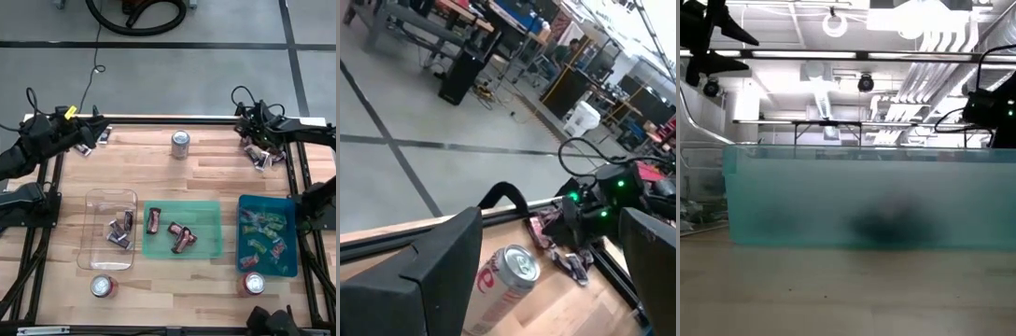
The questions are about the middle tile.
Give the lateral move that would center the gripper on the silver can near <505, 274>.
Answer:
left 36 mm
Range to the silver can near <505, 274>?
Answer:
roughly 355 mm
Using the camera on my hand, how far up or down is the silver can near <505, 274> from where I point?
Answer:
down 180 mm
